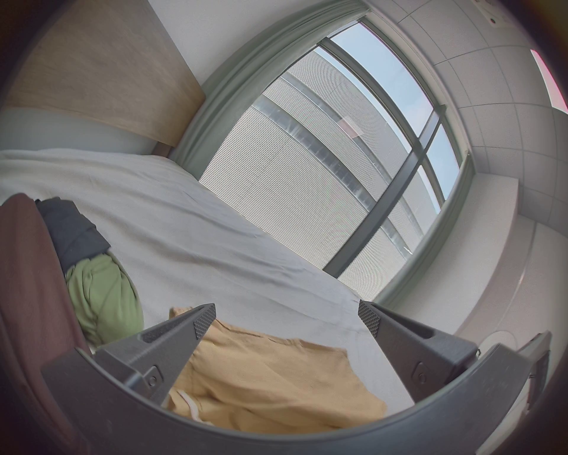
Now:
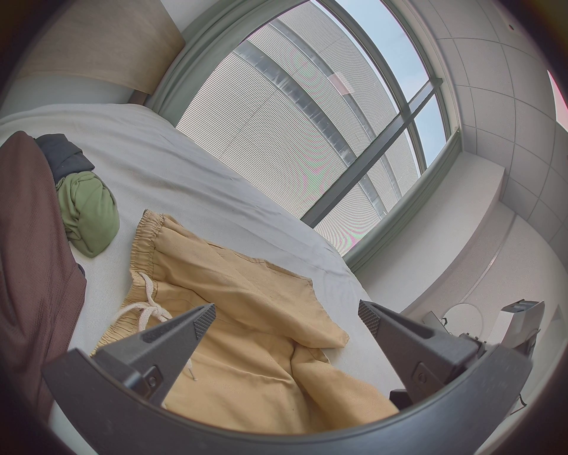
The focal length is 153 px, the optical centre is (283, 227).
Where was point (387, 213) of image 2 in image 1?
[412, 253]
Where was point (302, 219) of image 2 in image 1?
[325, 270]
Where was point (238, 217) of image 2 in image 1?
[267, 287]
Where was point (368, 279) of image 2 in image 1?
hidden
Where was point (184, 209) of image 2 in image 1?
[212, 289]
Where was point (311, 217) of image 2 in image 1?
[335, 266]
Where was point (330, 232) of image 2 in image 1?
[355, 280]
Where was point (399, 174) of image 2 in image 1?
[419, 211]
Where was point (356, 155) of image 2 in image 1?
[375, 198]
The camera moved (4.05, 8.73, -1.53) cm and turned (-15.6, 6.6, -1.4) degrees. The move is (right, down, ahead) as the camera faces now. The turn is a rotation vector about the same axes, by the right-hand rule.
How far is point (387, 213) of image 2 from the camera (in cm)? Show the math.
In image 1: (412, 253)
Lens distortion: too large to triangulate
Depth by eye: about 163.1 cm
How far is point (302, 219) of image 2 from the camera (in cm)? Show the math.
In image 1: (325, 270)
Lens distortion: small
Corrected for the turn = (325, 270) rotated by (15.6, -6.6, 1.4) degrees = (305, 227)
Parallax in y = 227 - 219 = 8 px, too small to triangulate
Depth by eye: about 153.8 cm
